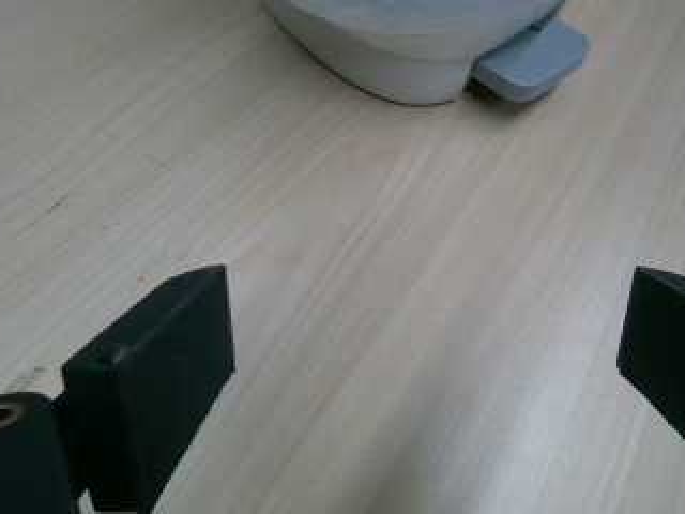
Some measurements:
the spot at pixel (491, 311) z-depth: 19.8 centimeters
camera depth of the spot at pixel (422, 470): 16.7 centimeters
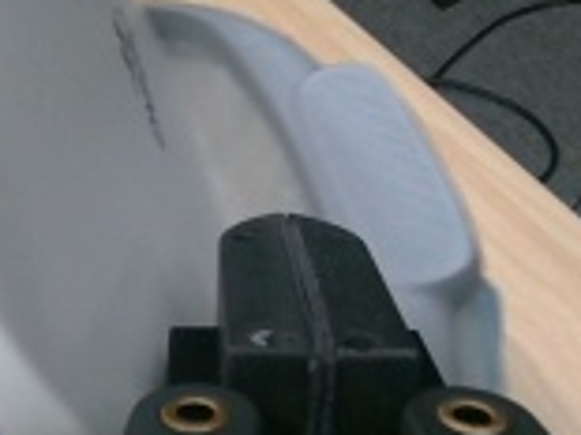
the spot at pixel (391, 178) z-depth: 18.6 centimeters
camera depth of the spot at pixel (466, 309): 17.6 centimeters
